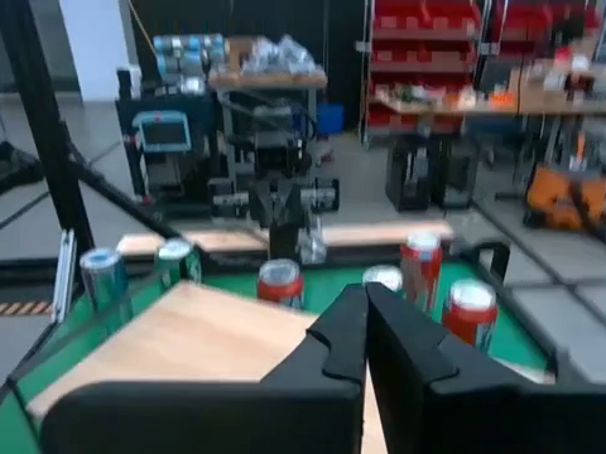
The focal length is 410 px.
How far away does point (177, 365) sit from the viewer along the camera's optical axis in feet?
1.227

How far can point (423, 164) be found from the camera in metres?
2.974

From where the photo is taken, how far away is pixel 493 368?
0.059 metres

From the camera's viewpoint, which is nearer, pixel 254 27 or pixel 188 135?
pixel 188 135

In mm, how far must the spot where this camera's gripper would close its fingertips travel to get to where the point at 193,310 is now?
368

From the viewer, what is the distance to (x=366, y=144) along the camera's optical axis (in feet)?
14.783

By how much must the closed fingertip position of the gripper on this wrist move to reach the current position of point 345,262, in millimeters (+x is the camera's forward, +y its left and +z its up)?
(680, -67, -51)

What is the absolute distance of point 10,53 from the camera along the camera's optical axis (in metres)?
0.586

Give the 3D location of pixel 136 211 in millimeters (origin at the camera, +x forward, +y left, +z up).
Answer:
(715, 285, 27)

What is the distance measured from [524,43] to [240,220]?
4620 mm

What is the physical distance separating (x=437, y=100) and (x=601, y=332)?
1970 mm

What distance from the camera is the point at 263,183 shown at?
23.65 inches

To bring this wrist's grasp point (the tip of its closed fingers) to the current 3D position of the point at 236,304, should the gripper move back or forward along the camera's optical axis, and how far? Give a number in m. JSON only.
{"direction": "forward", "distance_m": 0.344}

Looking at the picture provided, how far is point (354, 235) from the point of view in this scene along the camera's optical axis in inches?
35.54

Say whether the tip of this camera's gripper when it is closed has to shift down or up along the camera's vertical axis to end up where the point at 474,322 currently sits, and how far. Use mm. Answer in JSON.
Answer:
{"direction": "down", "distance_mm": 95}

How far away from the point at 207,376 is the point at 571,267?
101.74 inches

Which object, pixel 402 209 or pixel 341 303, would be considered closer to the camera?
pixel 341 303

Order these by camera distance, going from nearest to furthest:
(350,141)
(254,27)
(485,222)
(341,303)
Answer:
(341,303) < (485,222) < (254,27) < (350,141)

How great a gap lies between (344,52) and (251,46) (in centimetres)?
184.8

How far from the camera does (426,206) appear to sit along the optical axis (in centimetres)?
309.9

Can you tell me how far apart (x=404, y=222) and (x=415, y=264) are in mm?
2331

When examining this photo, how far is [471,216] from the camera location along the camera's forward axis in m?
2.995

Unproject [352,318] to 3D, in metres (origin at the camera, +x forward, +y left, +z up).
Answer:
(0.080, -0.010, -0.018)

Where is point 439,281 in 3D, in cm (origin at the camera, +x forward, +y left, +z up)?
(73.9, -25.3, -10.1)

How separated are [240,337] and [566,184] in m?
2.861

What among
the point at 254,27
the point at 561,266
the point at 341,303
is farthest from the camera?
the point at 254,27

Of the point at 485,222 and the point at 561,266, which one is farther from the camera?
the point at 485,222
